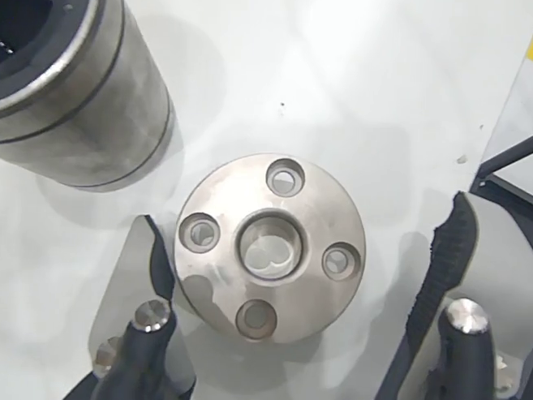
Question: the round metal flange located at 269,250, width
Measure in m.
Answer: about 0.054 metres

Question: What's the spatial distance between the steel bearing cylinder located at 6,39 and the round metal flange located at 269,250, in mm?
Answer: about 91 millimetres

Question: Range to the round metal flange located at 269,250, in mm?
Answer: about 113 millimetres

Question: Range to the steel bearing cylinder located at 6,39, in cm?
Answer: about 10.1 centimetres

